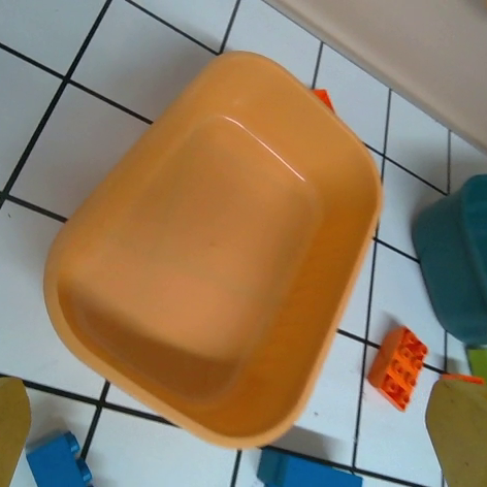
[request] Turning the image 90 degrees counterclockwise, in which half would the orange three-stud brick located at (396, 366) land, top or bottom?
[reply] top
[request] If the camera panned right, would the orange three-stud brick located at (396, 366)'s distance from the centre of the view grow?
[reply] no
